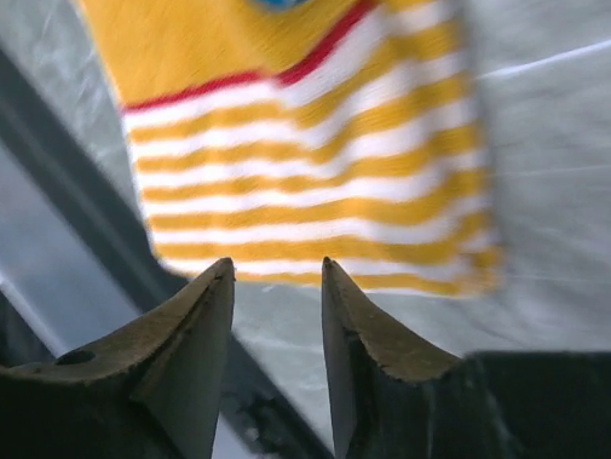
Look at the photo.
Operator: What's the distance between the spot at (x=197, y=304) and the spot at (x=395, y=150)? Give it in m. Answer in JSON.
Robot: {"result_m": 0.084}
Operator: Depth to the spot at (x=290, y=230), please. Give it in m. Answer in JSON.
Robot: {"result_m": 0.204}
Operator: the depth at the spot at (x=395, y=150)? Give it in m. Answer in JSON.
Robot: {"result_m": 0.154}
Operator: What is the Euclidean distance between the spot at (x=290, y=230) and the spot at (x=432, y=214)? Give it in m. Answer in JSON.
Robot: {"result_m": 0.065}
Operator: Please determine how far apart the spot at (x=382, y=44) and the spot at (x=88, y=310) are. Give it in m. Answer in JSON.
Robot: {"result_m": 0.495}
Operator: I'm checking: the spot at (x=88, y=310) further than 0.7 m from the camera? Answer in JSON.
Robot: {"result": false}
